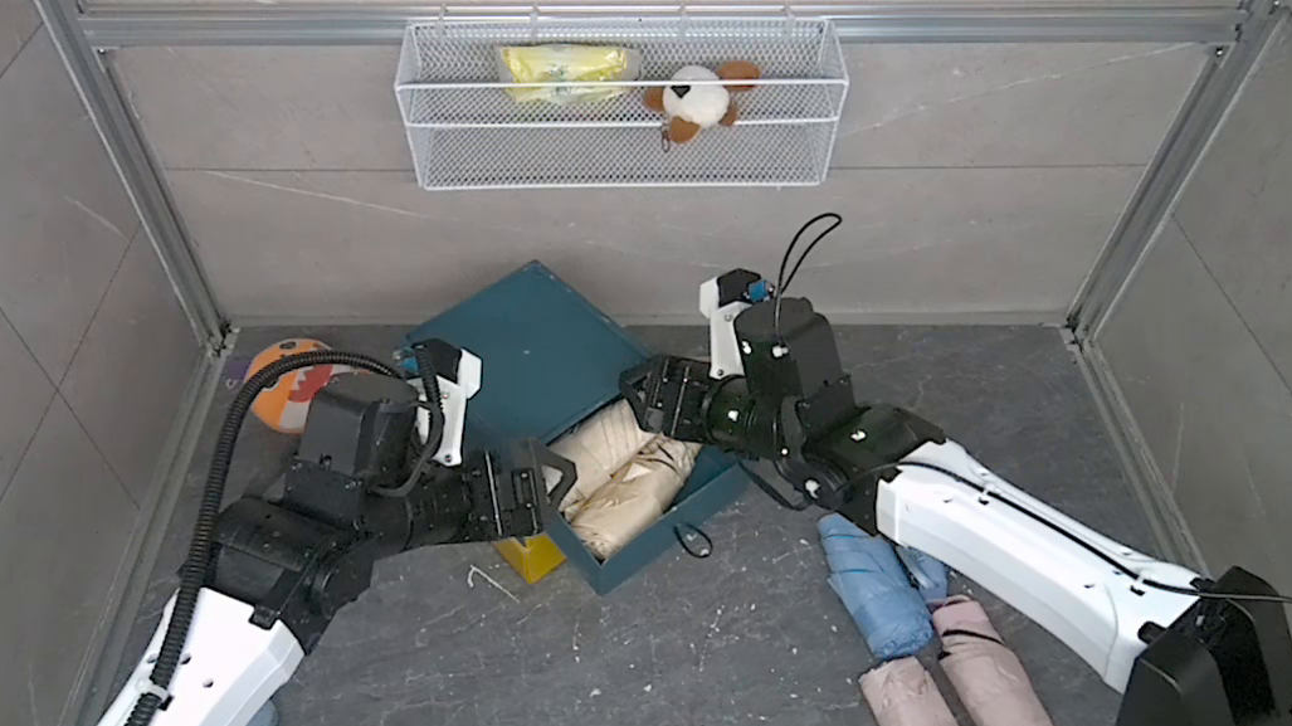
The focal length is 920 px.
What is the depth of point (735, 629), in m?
0.957
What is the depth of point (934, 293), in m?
1.231
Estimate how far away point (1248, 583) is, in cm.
47.8
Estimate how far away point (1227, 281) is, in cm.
101.7
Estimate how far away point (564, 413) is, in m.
0.847
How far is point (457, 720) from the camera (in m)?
0.894
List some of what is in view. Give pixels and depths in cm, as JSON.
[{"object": "teal and yellow drawer box", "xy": [547, 355], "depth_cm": 89.4}, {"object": "yellow package in basket", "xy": [532, 71], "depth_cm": 85.4}, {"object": "brown white plush dog", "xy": [697, 97], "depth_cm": 87.0}]
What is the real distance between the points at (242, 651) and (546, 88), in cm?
62.1
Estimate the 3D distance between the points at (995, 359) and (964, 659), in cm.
45.9
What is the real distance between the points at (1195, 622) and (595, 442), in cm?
48.8
